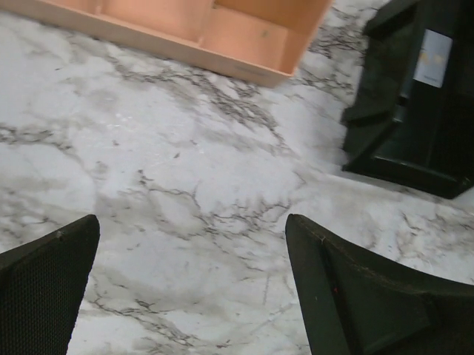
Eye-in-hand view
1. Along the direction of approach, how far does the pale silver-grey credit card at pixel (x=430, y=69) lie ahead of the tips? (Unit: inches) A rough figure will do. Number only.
9
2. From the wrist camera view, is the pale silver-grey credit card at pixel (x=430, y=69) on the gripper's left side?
no
